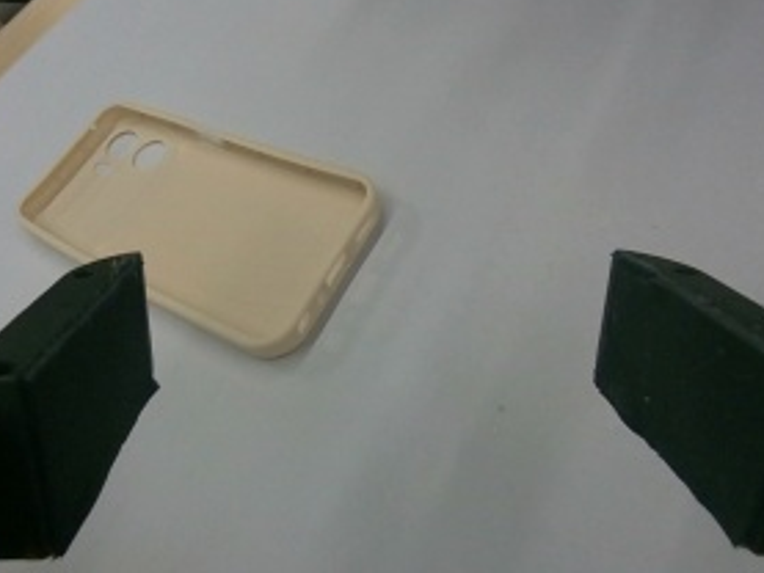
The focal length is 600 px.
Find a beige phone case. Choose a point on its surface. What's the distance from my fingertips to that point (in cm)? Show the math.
Where the fingertips would meet: at (381, 277), depth ≈ 11.2 cm
Beige phone case: at (249, 221), depth ≈ 25.0 cm
Forward = object depth - fingertip depth = 25.0 - 11.2 = 13.8 cm
Right of the fingertips ≈ -4.2 cm
Down from the fingertips ≈ -1.5 cm
Distance = sqrt(forward^2 + right^2 + down^2) = sqrt(13.8^2 + (-4.2)^2 + (-1.5)^2) = 14.5 cm
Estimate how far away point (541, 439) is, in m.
0.172
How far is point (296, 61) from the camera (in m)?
0.302
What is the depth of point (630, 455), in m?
0.163
